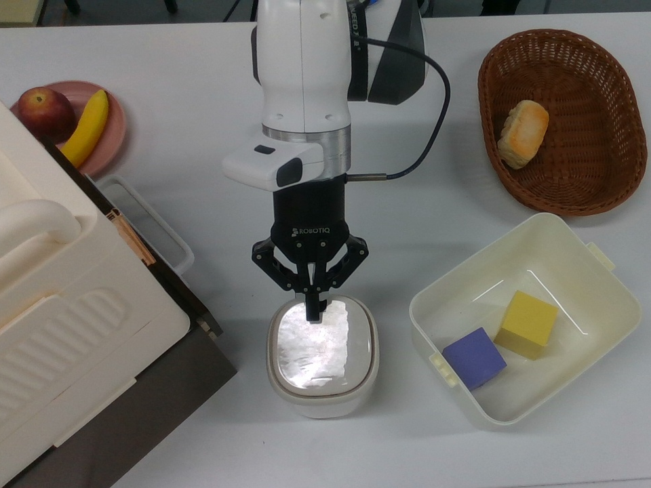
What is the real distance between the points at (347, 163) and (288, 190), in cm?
6.5
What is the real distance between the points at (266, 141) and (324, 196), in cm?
7.8
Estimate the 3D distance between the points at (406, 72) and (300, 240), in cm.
20.8
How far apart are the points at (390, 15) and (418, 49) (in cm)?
4.5
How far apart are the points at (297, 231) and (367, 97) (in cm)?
16.8
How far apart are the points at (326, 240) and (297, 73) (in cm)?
18.1
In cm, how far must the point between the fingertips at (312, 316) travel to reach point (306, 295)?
3.5
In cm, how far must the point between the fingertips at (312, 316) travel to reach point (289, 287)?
5.6
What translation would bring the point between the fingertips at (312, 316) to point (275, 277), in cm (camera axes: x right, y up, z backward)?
-3.5, 4.8, 4.3
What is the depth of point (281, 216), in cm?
61.9
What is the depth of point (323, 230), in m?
0.645
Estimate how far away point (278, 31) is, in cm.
53.1
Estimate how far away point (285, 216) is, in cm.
61.5
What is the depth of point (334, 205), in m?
0.617
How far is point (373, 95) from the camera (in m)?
0.657
